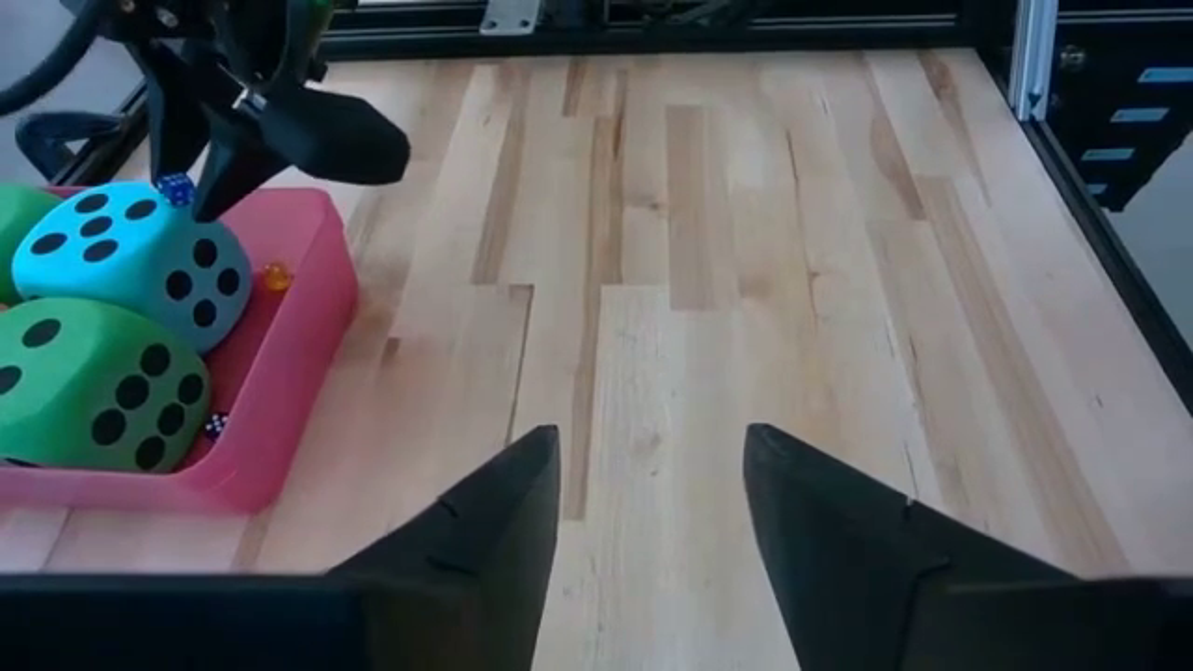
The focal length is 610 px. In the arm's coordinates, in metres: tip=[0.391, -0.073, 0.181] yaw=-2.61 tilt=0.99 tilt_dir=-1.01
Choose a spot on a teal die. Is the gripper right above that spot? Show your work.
Teal die: at (118, 250)
Spot straight below the gripper: (645, 648)
Error right in the image ~ -0.270 m
Error up in the image ~ 0.175 m
Image right, in the arm's axes = (cos(yaw), sin(yaw)) = (cos(-2.61), sin(-2.61)) = (-0.862, -0.507)
Image up, in the arm's axes = (-sin(yaw), cos(yaw)) = (0.507, -0.862)
Move = error right * image right + error up * image up = -0.270 * (-0.862, -0.507) + 0.175 * (0.507, -0.862) = (0.321, -0.014) m
New position = tip + move = (0.391, -0.073) + (0.321, -0.014) = (0.712, -0.087) m
Length of the move = sqrt(0.321**2 + (-0.014)**2) = 0.321 m
Lined up (within 0.02 m)? 0.321 >= 0.02, so no
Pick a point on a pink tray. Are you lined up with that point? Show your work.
Pink tray: at (271, 360)
Spot straight below the gripper: (645, 648)
Error right in the image ~ -0.181 m
Error up in the image ~ 0.120 m
Image right, in the arm's axes = (cos(yaw), sin(yaw)) = (cos(-2.61), sin(-2.61)) = (-0.862, -0.507)
Image up, in the arm's axes = (-sin(yaw), cos(yaw)) = (0.507, -0.862)
Move = error right * image right + error up * image up = -0.181 * (-0.862, -0.507) + 0.120 * (0.507, -0.862) = (0.217, -0.012) m
New position = tip + move = (0.391, -0.073) + (0.217, -0.012) = (0.608, -0.085) m
Length of the move = sqrt(0.217**2 + (-0.012)**2) = 0.217 m
Lined up (within 0.02 m)? 0.217 >= 0.02, so no
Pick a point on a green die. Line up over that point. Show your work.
Green die: at (105, 384)
Spot straight below the gripper: (645, 648)
Error right in the image ~ -0.248 m
Error up in the image ~ 0.099 m
Image right, in the arm's axes = (cos(yaw), sin(yaw)) = (cos(-2.61), sin(-2.61)) = (-0.862, -0.507)
Image up, in the arm's axes = (-sin(yaw), cos(yaw)) = (0.507, -0.862)
Move = error right * image right + error up * image up = -0.248 * (-0.862, -0.507) + 0.099 * (0.507, -0.862) = (0.264, 0.040) m
New position = tip + move = (0.391, -0.073) + (0.264, 0.040) = (0.655, -0.033) m
Length of the move = sqrt(0.264**2 + 0.040**2) = 0.267 m
Lined up already (within 0.02 m)? 0.267 >= 0.02, so no
